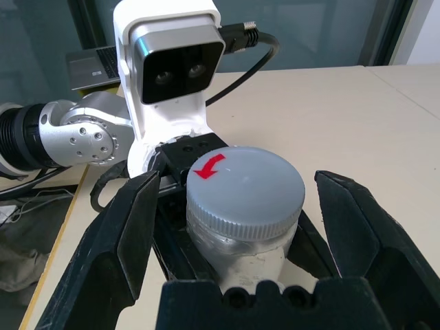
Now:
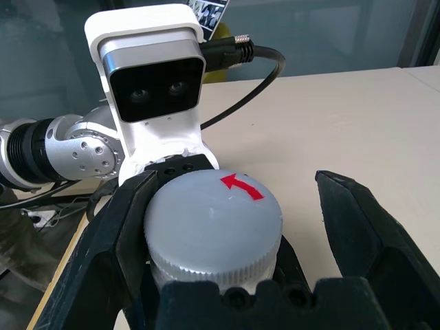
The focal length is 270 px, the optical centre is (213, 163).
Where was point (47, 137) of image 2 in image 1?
[41, 123]
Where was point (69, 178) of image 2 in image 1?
[63, 164]
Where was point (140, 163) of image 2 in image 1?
[151, 144]
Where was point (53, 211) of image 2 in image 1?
[14, 206]
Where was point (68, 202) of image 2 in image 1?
[31, 196]
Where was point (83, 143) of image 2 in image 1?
[81, 128]
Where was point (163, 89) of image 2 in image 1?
[182, 76]
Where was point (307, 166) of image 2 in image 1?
[285, 155]
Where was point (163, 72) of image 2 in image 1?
[185, 60]
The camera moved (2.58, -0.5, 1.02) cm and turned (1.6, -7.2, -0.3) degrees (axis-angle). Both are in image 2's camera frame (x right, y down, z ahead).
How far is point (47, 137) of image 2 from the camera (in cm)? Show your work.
Match in image 1: (41, 123)
Lens distortion: small
Corrected for the turn = (41, 123) rotated by (-1.6, 7.2, 0.3) degrees = (86, 132)
Parallax in x = 86 - 47 = 39 px
Pixels from centre = 86 - 213 = -127 px
Depth = (focal length · move right - pixels from centre · move ahead) / parallax = (270 · 2.58 - (-127) · 1.02) / 39 = (696.6 - (-129.54)) / 39 = 826.14 / 39 = 21.2 cm
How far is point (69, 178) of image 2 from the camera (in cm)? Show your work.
Match in image 1: (63, 164)
Lens distortion: small
Corrected for the turn = (63, 164) rotated by (-1.6, 7.2, 0.3) degrees = (105, 171)
Parallax in x = 105 - 69 = 36 px
Pixels from centre = 105 - 213 = -108 px
Depth = (focal length · move right - pixels from centre · move ahead) / parallax = (270 · 2.58 - (-108) · 1.02) / 36 = (696.6 - (-110.16)) / 36 = 806.76 / 36 = 22.4 cm
